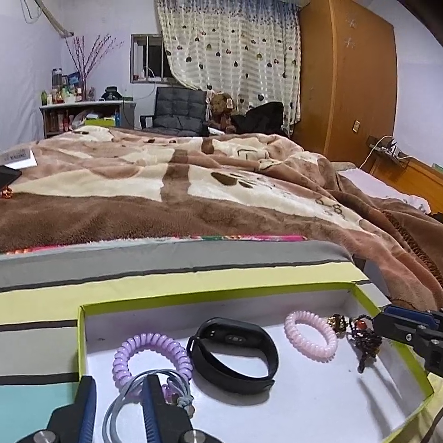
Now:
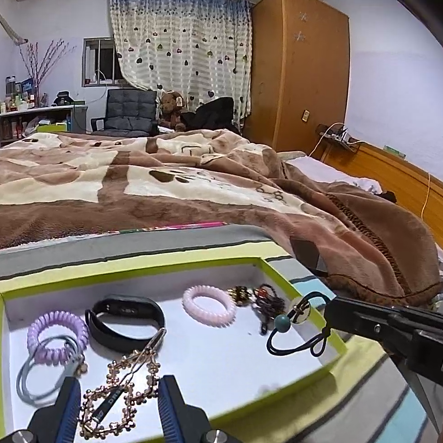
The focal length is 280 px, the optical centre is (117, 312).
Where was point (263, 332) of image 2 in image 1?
[360, 370]
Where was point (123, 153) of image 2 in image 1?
[180, 151]
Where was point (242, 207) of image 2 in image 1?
[307, 219]
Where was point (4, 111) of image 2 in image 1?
[50, 103]
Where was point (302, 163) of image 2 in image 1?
[354, 175]
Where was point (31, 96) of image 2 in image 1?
[78, 90]
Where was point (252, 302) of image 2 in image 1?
[347, 333]
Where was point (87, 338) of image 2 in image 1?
[190, 371]
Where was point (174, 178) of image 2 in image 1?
[237, 182]
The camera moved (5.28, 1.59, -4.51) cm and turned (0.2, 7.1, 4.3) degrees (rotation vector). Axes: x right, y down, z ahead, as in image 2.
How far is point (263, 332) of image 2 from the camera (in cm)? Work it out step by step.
Match in image 1: (360, 370)
Lens distortion: too large to triangulate
Depth by eye ≈ 24.0 cm
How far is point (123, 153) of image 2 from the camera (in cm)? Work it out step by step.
Match in image 1: (180, 151)
Lens distortion: too large to triangulate
Depth by eye ≈ 95.7 cm
